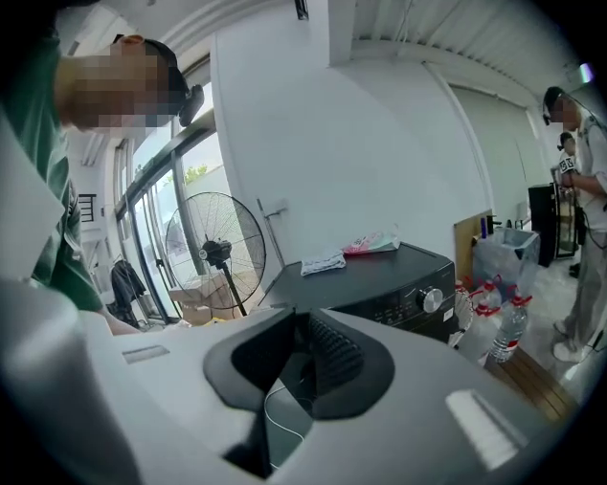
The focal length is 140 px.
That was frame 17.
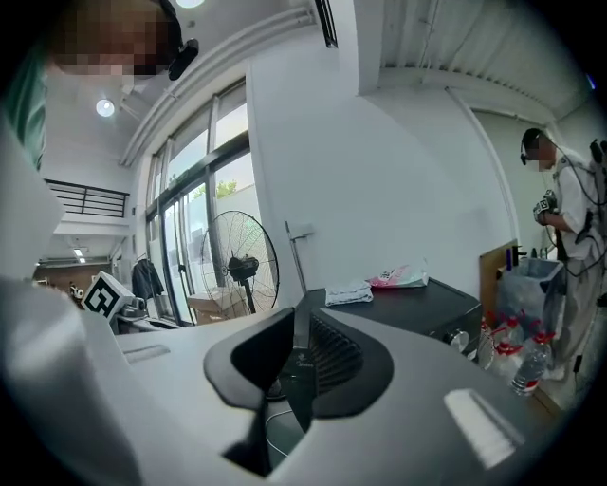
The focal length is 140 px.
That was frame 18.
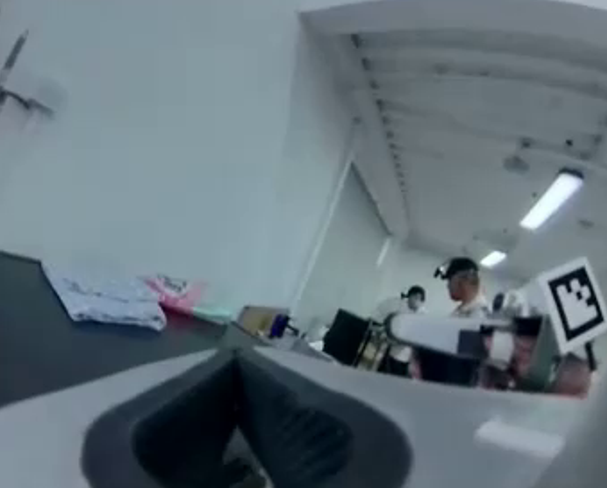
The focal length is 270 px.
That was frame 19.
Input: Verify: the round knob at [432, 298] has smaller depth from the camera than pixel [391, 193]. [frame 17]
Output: Yep.
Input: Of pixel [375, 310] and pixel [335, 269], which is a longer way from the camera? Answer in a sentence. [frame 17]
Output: Pixel [335, 269] is more distant.
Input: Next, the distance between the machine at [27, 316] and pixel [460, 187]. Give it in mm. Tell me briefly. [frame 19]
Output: Around 3695 millimetres.
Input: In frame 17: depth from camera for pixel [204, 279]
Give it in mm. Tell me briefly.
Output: Roughly 1172 millimetres.
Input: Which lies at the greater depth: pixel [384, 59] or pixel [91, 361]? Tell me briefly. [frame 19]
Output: Pixel [384, 59], by depth.
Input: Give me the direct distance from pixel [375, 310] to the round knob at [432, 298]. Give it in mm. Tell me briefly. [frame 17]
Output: Straight line: 141 millimetres.
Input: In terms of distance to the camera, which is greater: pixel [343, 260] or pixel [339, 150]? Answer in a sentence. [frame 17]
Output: Pixel [339, 150] is farther.
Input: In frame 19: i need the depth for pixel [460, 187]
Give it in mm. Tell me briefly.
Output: Looks like 3093 millimetres.
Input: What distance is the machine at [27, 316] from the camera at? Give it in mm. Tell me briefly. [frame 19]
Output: 251 millimetres.
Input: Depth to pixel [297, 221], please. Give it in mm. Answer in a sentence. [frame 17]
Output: The depth is 1053 millimetres.
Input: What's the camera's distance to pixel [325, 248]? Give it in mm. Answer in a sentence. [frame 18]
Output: That's 1048 millimetres.
